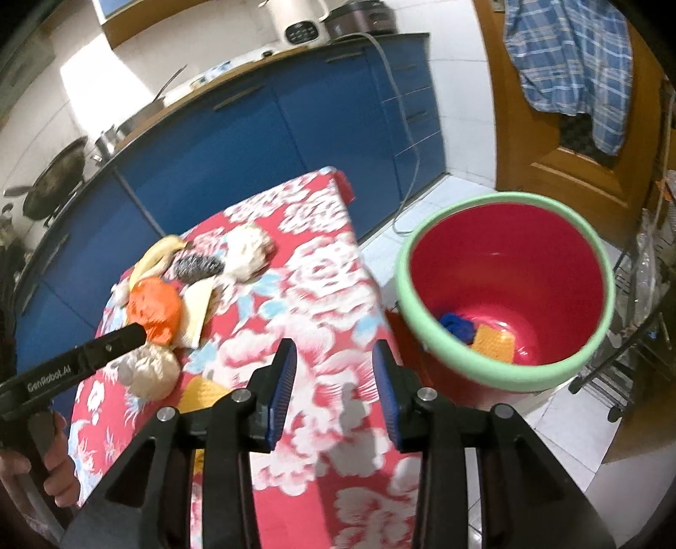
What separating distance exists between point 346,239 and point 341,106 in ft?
2.236

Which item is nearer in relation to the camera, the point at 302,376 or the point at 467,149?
the point at 302,376

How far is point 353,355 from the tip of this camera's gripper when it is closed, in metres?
0.066

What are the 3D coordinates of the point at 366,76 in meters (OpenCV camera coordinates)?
(0.106, -0.710, 0.699)

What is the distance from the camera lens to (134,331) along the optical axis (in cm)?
14.9

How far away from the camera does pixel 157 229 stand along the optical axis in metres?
0.568

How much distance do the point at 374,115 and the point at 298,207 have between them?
27.28 inches

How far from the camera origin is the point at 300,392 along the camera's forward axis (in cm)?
18.3

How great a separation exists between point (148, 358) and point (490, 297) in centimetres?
49.3

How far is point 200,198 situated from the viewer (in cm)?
61.1

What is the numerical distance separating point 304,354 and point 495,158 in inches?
47.79

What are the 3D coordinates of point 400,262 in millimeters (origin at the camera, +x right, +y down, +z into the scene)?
(65, -17, 254)

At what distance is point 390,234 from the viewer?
1081mm

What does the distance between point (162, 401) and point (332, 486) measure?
0.200 metres

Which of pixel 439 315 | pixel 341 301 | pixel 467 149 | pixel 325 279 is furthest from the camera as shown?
pixel 467 149

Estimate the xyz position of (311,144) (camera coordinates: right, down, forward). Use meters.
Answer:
(-0.078, -0.422, 0.729)

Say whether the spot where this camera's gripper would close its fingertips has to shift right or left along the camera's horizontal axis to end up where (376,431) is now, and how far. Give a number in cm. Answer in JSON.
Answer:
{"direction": "right", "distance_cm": 2.5}

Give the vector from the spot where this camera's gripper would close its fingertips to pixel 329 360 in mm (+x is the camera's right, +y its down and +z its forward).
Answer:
(-6, 26, 65)

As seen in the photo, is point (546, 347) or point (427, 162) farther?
point (427, 162)

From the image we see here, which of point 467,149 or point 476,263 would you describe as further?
point 467,149

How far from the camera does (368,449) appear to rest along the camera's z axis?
5.55 inches

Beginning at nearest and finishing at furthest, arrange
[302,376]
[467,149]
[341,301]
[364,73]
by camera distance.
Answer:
[302,376] → [341,301] → [364,73] → [467,149]

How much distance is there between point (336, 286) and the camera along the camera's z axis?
9.49 inches

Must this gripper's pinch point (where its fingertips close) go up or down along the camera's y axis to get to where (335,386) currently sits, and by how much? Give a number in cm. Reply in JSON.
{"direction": "down", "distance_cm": 4.1}

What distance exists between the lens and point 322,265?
268 mm

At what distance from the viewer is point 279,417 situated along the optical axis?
3.09 inches

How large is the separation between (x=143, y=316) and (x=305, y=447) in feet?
0.660
